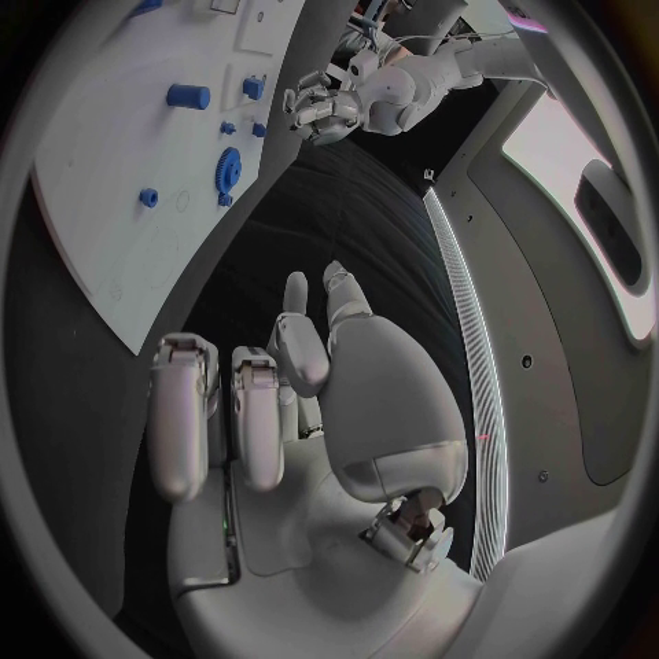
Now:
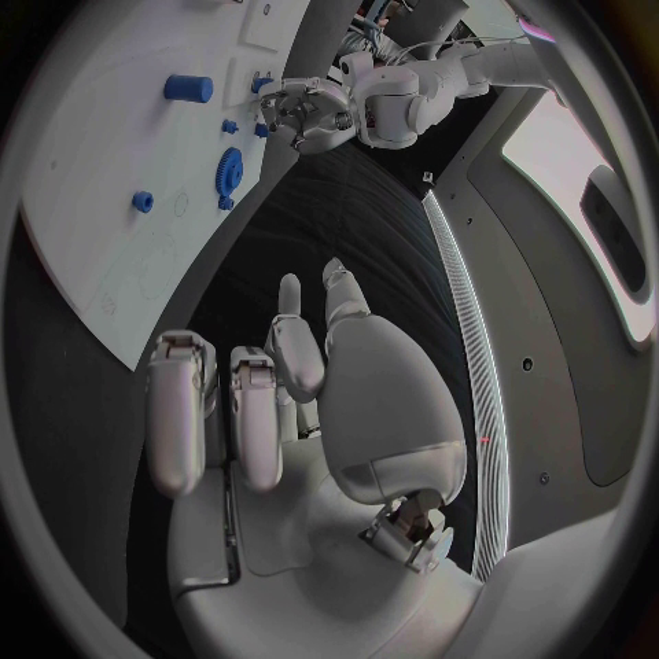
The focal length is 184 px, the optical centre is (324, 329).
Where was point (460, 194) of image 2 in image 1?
[461, 191]
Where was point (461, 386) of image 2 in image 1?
[461, 384]
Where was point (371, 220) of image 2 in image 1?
[371, 216]
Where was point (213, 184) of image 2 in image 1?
[213, 182]
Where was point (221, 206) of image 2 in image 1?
[221, 203]
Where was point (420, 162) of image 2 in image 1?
[420, 160]
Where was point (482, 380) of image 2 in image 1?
[482, 379]
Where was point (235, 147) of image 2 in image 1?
[233, 147]
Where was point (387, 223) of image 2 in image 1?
[388, 219]
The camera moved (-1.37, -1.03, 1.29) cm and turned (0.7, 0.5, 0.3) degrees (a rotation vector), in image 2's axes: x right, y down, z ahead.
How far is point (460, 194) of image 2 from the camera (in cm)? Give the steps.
Same point in image 1: (461, 191)
Lens distortion: too large to triangulate
Depth ≈ 182.3 cm
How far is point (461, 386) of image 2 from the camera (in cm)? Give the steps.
Same point in image 1: (461, 384)
Lens distortion: too large to triangulate
Depth ≈ 106.3 cm
